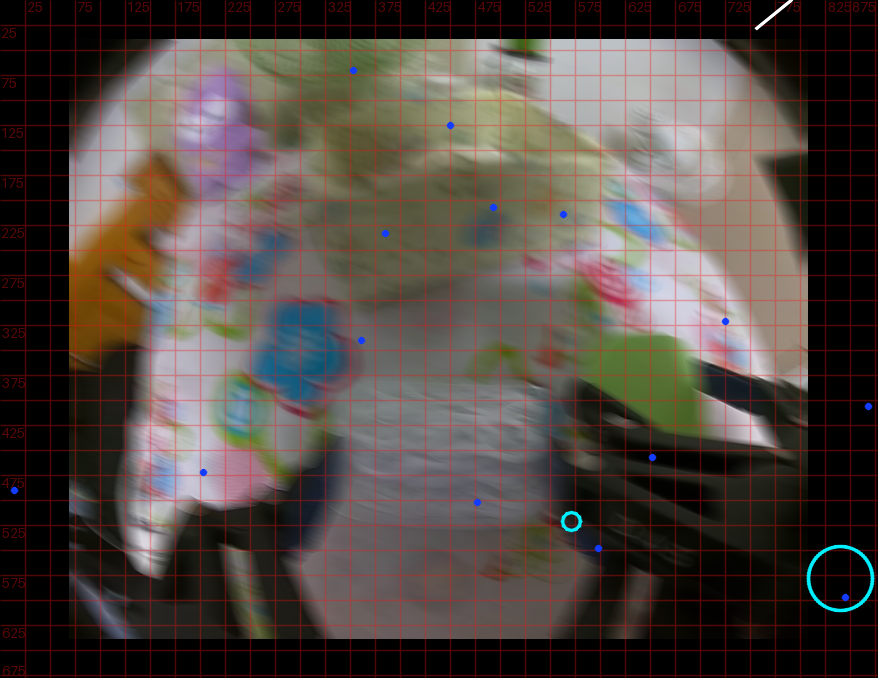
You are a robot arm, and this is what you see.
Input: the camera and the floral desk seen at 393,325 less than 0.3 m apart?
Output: Yes.
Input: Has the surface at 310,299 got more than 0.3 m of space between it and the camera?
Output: No.
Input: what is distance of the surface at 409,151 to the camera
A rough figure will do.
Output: 0.22 m.
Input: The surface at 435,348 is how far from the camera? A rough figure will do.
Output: 0.19 m.
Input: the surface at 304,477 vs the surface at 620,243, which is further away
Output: The surface at 620,243.
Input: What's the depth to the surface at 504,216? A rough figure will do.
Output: 0.15 m.
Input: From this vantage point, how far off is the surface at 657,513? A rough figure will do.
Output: 0.04 m.
